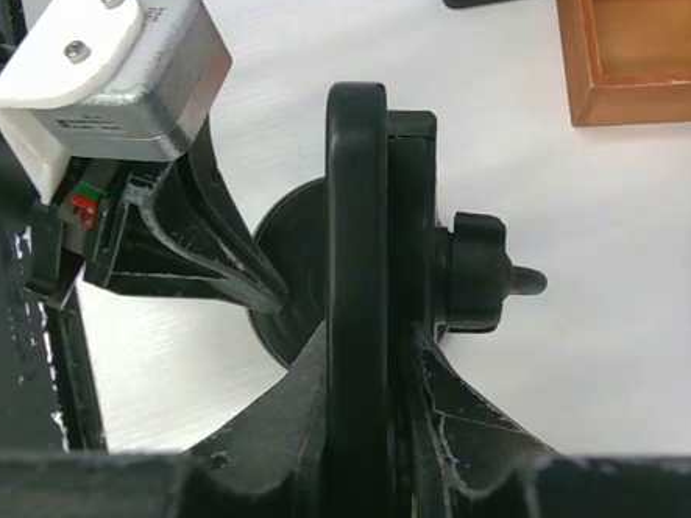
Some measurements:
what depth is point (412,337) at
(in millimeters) 126 millimeters
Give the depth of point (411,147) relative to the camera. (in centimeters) 12.2 centimeters
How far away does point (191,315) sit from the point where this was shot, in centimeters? 38.6 centimeters
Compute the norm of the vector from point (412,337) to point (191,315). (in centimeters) 27.9 centimeters
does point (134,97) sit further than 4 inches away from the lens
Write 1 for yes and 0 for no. 1
